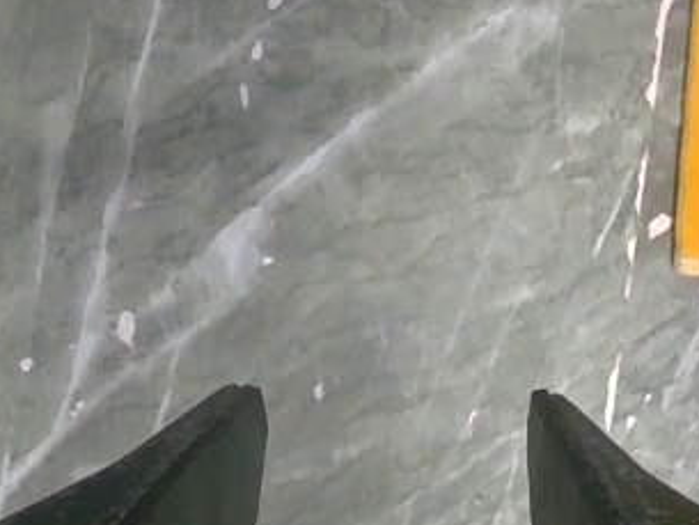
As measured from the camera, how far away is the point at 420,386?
24.4cm

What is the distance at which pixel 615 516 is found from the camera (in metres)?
0.090

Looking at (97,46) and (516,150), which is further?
(516,150)

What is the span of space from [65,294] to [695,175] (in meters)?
0.163

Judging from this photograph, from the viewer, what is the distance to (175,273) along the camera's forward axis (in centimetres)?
20.6

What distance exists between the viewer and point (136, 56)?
7.43 inches

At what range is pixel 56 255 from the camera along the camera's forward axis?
7.62 inches

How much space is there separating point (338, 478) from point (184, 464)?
139mm

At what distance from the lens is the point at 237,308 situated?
215mm

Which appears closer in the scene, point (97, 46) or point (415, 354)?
point (97, 46)

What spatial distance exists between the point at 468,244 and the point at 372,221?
2.8cm

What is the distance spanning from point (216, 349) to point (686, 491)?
0.175 m

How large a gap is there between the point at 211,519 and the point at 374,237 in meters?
0.116

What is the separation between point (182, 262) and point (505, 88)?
84mm

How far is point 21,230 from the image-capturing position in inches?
7.44

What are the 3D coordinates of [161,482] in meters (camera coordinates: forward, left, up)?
(0.102, 0.019, -0.022)

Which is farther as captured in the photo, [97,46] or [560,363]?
[560,363]

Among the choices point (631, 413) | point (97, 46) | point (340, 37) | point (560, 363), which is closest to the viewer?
point (97, 46)

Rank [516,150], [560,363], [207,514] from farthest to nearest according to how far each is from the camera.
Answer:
1. [560,363]
2. [516,150]
3. [207,514]

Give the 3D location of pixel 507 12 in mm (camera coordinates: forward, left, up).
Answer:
(223, -36, 56)

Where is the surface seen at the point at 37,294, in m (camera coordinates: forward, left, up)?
(0.194, 0.059, -0.006)

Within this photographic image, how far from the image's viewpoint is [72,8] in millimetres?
181

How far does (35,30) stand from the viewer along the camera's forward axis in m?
0.179
